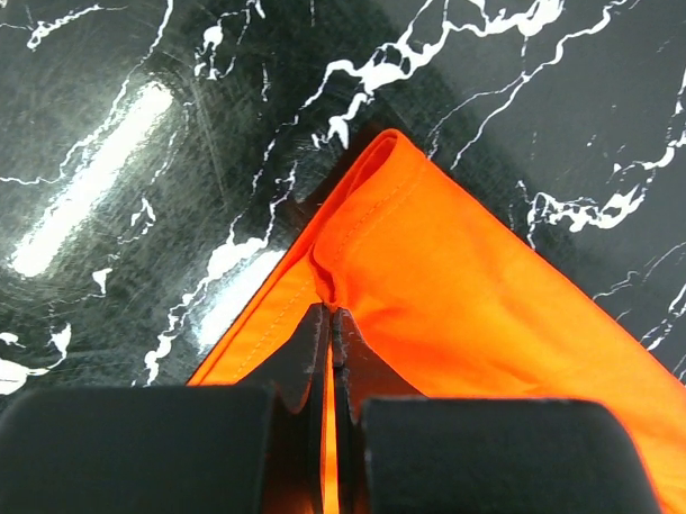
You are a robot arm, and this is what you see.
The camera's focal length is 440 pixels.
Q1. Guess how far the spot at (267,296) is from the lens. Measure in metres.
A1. 0.195

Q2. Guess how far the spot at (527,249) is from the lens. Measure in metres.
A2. 0.210

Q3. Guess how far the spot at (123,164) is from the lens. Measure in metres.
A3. 0.164

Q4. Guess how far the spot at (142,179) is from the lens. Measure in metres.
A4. 0.168

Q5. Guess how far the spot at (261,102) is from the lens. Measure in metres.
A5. 0.167

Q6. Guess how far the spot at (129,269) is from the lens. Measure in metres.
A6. 0.180

